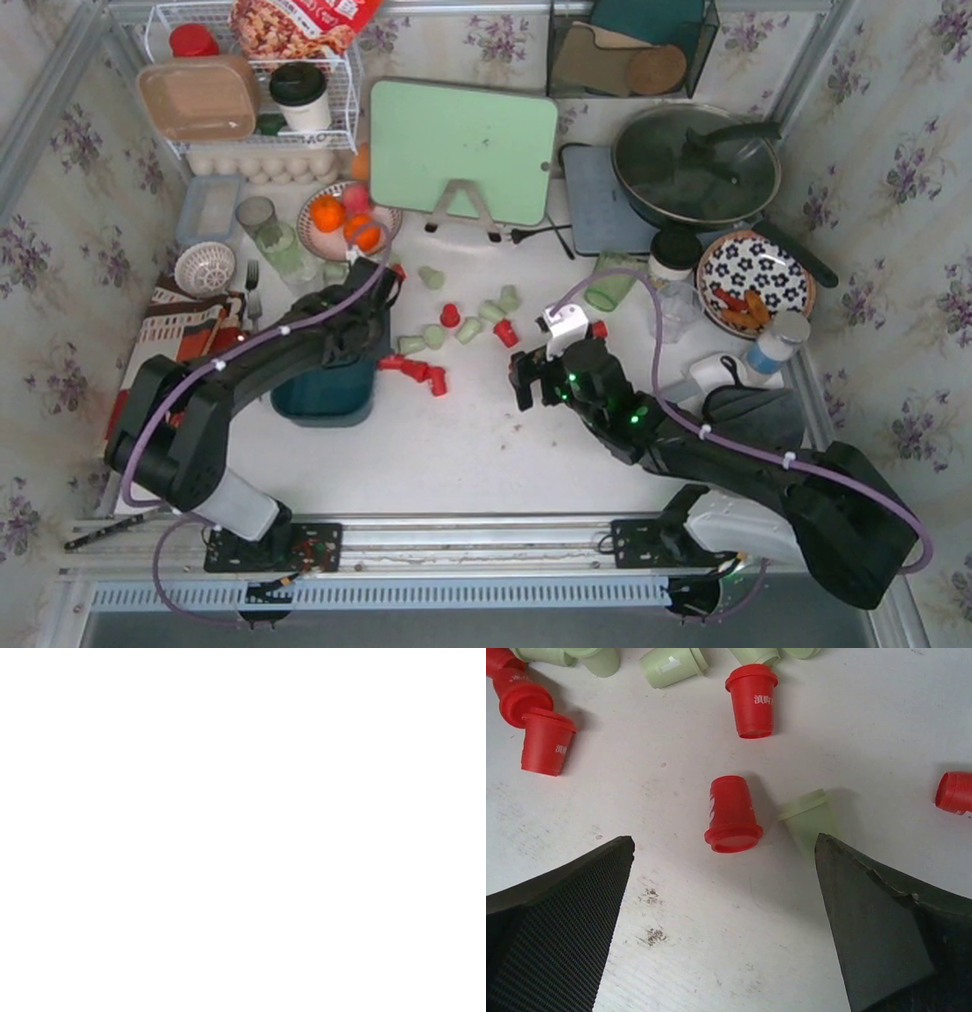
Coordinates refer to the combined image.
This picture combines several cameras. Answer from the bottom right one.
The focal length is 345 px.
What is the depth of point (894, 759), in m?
0.234
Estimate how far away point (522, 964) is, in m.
0.072
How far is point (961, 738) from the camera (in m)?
0.233
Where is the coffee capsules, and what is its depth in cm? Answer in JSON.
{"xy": [730, 815], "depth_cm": 20.6}
